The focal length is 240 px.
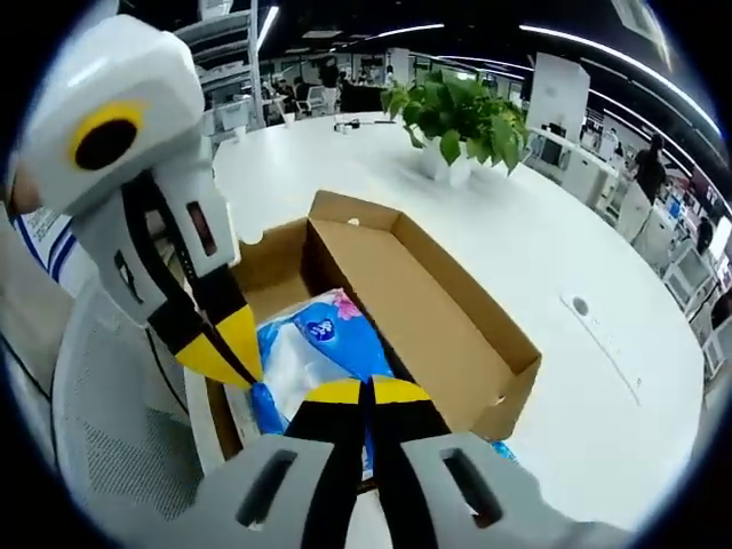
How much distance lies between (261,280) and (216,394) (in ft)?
0.622

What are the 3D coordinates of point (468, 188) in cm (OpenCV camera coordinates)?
(26.5, -21.5, 56.9)

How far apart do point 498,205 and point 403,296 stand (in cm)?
43.2

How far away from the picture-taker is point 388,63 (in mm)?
4317

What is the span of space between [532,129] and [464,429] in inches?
142.44

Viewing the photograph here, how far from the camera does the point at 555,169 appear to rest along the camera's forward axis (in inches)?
118.67

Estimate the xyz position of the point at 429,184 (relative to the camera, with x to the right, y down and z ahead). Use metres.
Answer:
(0.158, -0.217, 0.573)

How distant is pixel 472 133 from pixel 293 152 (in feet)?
2.045

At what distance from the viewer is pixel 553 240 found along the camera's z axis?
425 mm

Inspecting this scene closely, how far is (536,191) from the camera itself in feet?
1.993

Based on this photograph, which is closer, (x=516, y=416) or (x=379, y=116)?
(x=516, y=416)

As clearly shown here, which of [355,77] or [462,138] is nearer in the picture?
[462,138]

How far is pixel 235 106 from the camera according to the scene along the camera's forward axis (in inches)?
57.77

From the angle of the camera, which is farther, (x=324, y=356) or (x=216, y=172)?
(x=216, y=172)

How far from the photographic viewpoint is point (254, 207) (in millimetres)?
499

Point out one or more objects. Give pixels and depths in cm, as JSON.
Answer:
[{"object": "shoe box", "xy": [435, 309], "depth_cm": 25.9}]

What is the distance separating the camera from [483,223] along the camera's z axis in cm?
45.6

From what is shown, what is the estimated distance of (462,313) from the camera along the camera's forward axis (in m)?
0.281
